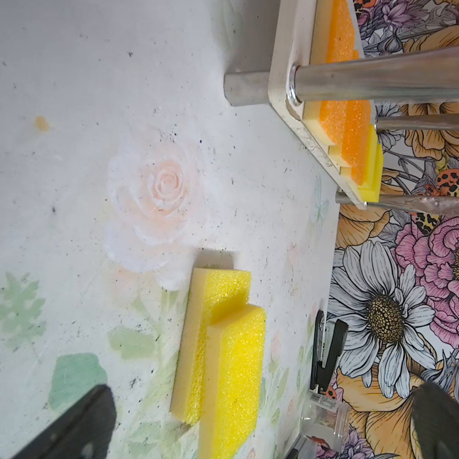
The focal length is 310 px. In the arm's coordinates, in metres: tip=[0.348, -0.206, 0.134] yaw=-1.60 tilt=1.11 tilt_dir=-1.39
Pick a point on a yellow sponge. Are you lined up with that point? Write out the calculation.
Yellow sponge: pixel (236, 337)
Spot straight below the gripper: (35, 303)
Offset right in the picture ≈ 0.113 m
Offset up in the picture ≈ -0.075 m
Picture right, in the arm's axes = (cos(yaw), sin(yaw)) = (cos(-1.60), sin(-1.60)) = (-0.029, -1.000)
Picture up, in the arm's axes = (-sin(yaw), cos(yaw)) = (1.000, -0.029)
Move = offset right * picture right + offset up * picture up = 0.113 * (-0.029, -1.000) + (-0.075) * (1.000, -0.029) = (-0.078, -0.111) m
Target = tip + move = (0.348, -0.206) + (-0.078, -0.111) = (0.270, -0.317) m
Length of the move = sqrt((-0.078)^2 + (-0.111)^2) = 0.136 m
Lined up (within 0.02 m)? 0.136 >= 0.02, so no
